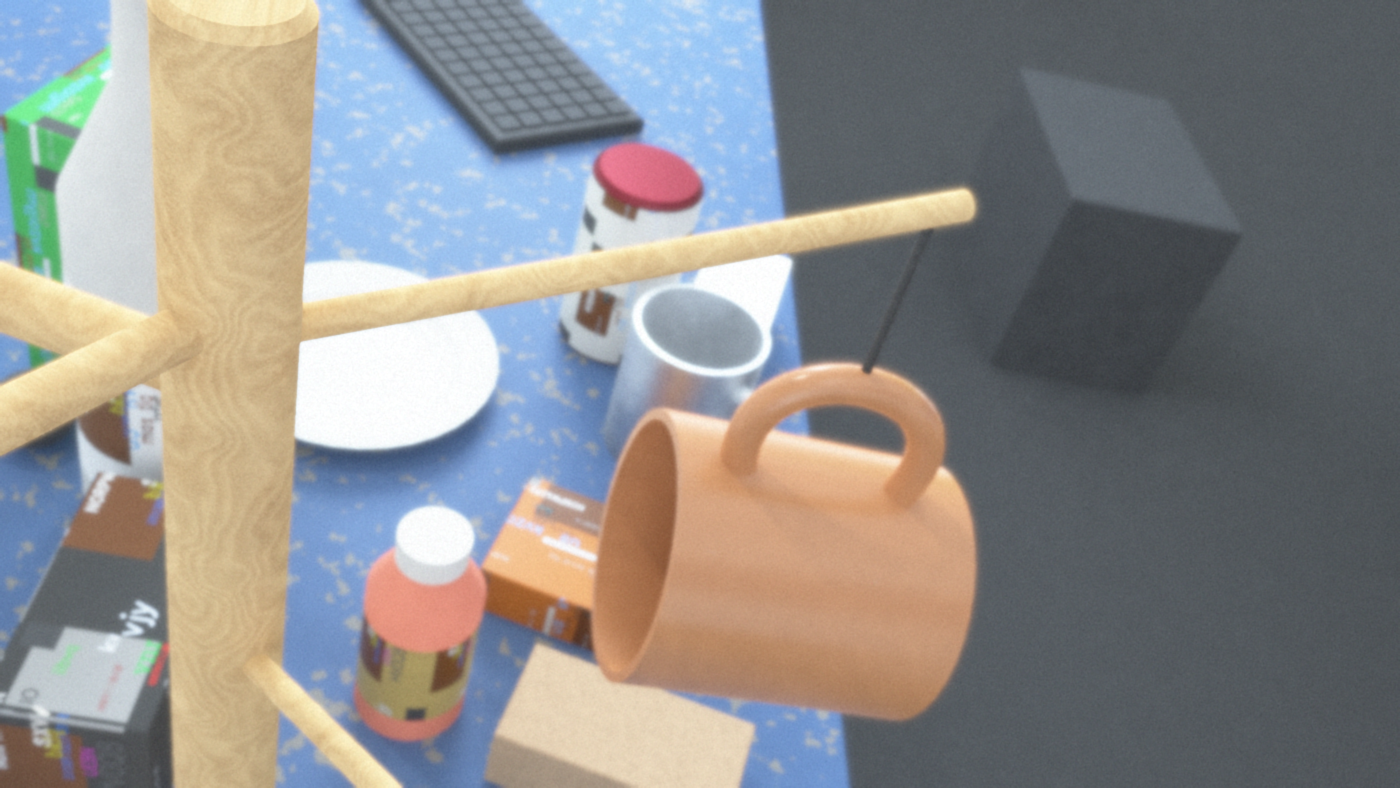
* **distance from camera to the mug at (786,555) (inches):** 12.8
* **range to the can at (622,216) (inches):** 28.7
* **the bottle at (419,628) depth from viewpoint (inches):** 20.9
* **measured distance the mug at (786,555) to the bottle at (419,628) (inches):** 9.9
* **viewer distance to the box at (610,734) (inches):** 22.3
